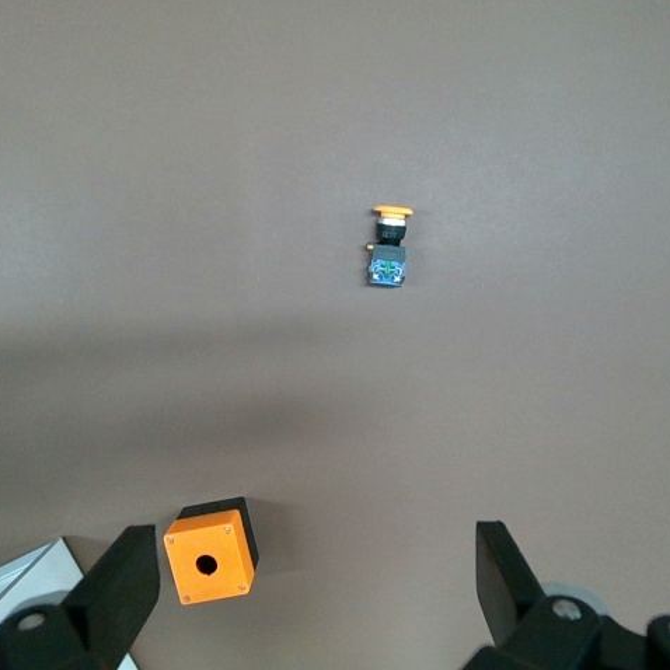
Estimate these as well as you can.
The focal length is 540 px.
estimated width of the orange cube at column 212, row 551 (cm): 8
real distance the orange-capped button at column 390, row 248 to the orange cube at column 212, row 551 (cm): 35
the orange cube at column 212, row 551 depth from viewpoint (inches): 21
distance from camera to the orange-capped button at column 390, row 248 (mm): 528
